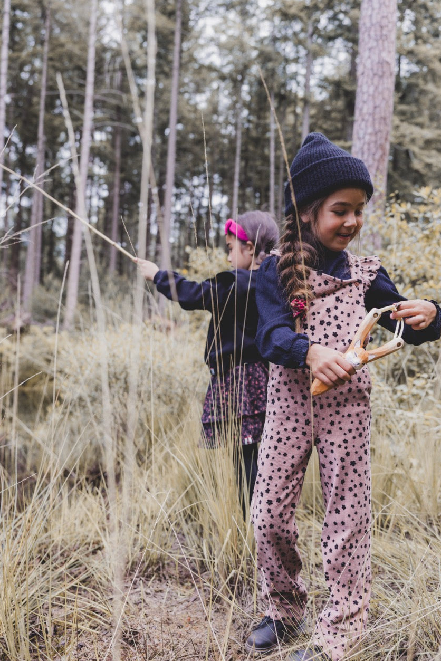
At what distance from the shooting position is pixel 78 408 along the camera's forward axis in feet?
12.5

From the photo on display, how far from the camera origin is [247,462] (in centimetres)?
214

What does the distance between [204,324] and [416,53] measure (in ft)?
39.8

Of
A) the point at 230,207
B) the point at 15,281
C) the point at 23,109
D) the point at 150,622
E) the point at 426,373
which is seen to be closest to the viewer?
the point at 150,622

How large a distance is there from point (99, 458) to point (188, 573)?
187cm

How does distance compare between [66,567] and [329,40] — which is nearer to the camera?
[66,567]

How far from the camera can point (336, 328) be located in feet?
4.65

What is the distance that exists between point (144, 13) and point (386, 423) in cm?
1408

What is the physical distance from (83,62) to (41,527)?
56.1 feet

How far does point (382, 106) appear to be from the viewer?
451cm

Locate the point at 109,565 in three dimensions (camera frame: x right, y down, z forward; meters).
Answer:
(-0.45, 0.96, 1.97)

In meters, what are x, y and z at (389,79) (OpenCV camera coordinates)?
(1.59, -2.36, 4.49)

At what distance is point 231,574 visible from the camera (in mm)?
1705

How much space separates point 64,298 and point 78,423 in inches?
407

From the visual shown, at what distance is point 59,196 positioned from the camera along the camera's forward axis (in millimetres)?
21190

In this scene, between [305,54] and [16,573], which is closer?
[16,573]

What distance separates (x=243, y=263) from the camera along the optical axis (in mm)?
2143

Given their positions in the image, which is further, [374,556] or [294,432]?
[374,556]

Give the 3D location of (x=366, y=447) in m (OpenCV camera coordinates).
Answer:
(0.44, 0.35, 1.43)

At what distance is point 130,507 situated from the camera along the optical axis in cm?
233

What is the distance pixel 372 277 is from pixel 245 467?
110 cm

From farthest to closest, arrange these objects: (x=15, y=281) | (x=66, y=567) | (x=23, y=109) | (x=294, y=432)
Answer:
(x=23, y=109) → (x=15, y=281) → (x=66, y=567) → (x=294, y=432)

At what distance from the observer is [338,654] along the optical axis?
1.31 meters
